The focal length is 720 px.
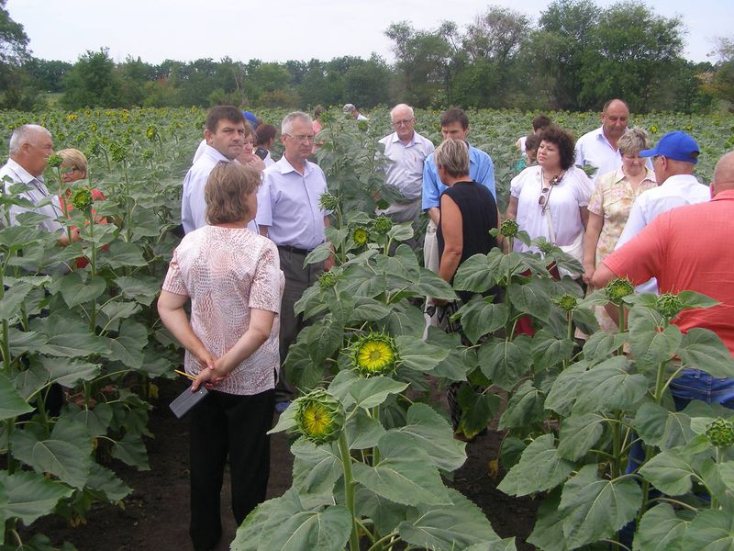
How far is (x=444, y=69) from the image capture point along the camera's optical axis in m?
58.3

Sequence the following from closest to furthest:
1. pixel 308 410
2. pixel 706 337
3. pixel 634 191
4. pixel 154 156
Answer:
pixel 308 410 < pixel 706 337 < pixel 634 191 < pixel 154 156

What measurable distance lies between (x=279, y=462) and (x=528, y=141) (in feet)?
11.2

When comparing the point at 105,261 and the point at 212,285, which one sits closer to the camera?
the point at 212,285

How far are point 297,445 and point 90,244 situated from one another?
2164 mm

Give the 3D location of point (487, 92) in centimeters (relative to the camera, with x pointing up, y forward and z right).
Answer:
(1246, 4934, 822)

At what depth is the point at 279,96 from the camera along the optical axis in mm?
38812

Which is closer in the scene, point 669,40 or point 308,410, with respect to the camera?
point 308,410

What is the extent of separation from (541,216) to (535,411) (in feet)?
7.04

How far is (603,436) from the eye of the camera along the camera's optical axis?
252 cm

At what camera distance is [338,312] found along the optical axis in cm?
265

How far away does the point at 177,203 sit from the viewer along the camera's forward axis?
521 centimetres

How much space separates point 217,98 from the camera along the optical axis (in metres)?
28.6

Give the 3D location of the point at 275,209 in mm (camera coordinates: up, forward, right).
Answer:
(435, 4809, -606)

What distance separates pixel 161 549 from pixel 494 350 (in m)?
1.78

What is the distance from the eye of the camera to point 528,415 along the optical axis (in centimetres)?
292

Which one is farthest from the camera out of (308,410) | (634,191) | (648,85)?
(648,85)

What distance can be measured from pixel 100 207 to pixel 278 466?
5.69 feet

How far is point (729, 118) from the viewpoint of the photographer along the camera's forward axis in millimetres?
21766

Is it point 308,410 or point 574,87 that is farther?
point 574,87

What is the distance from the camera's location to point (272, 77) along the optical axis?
5878 centimetres

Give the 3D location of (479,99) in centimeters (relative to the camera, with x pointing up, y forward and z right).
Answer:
(1127, 4647, 721)

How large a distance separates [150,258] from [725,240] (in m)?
3.40
